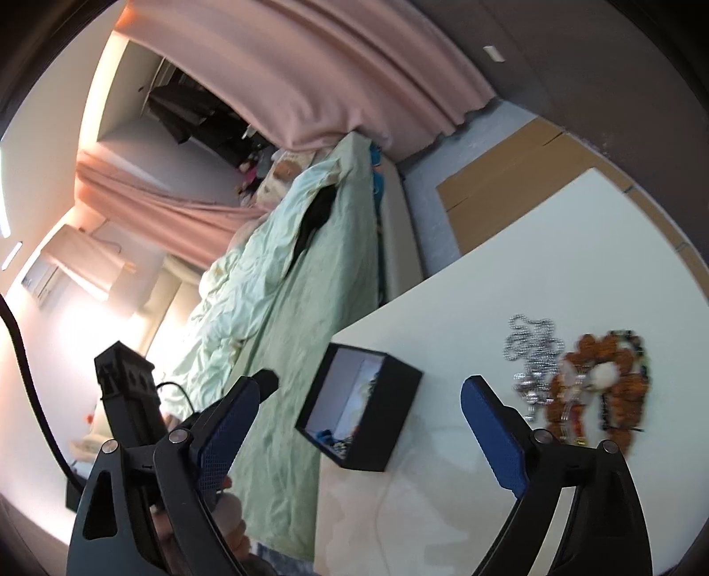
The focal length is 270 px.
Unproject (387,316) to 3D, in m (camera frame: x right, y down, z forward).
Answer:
(0.037, 0.014, 0.346)

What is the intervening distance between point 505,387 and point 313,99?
151.2 cm

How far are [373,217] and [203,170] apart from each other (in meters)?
1.97

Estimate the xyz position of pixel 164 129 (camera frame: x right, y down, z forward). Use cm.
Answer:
(-176.5, -160.0, 161.3)

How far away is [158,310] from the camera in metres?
1.86

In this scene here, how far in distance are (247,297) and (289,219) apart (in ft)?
0.90

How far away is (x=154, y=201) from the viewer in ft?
5.01

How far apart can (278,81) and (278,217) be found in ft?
2.57

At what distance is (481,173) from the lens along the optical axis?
97.9 centimetres

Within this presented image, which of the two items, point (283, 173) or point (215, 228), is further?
point (215, 228)

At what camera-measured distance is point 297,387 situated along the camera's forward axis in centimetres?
43.8

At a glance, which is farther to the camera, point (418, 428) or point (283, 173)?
point (283, 173)

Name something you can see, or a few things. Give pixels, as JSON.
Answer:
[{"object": "silver ball chain", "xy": [531, 350]}]

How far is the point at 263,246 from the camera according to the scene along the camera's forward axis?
1167mm

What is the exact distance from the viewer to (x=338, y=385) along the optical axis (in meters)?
0.32

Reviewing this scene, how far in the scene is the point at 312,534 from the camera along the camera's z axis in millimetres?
249

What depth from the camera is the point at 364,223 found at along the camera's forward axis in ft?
2.38

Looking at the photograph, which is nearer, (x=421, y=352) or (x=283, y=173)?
(x=421, y=352)
